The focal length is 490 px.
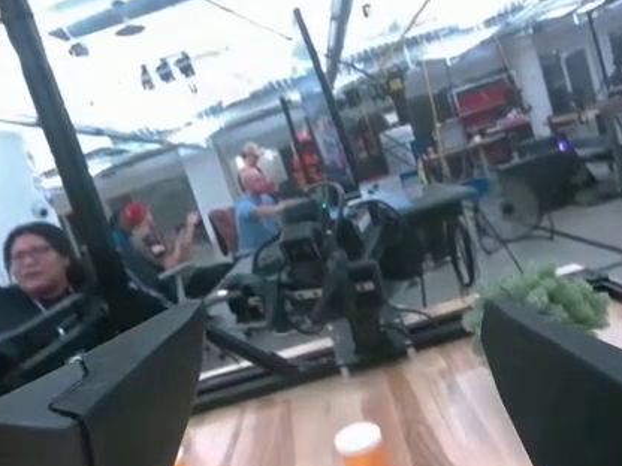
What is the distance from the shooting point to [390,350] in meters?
0.746

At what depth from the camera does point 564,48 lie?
13.752ft

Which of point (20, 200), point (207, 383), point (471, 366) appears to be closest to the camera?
point (471, 366)

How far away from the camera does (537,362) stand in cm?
8.6

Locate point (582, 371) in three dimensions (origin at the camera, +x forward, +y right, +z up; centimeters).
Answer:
(7.5, 4.2, -2.1)

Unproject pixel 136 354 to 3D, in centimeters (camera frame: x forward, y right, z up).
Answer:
(7.5, -2.7, -1.9)

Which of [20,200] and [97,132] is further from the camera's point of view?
[97,132]

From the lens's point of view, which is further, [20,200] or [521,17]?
[521,17]

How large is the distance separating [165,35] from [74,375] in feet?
14.999

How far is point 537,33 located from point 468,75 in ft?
2.145

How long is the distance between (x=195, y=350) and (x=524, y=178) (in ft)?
15.578

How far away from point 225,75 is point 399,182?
10.586 feet

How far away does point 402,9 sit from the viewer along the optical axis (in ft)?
13.743

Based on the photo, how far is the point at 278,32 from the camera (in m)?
4.084

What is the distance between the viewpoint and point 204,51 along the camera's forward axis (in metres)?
4.196

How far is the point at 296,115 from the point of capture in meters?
4.280

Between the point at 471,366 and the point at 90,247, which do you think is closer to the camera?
the point at 471,366

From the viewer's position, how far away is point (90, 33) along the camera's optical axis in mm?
3938

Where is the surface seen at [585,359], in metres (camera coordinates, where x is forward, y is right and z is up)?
(0.075, 0.042, -0.020)

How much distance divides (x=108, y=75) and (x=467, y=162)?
3.278 m

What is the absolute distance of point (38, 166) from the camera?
13.299 feet

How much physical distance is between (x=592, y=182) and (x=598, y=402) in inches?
193.11

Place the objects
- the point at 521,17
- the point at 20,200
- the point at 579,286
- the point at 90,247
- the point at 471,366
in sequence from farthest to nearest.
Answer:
1. the point at 521,17
2. the point at 20,200
3. the point at 90,247
4. the point at 471,366
5. the point at 579,286
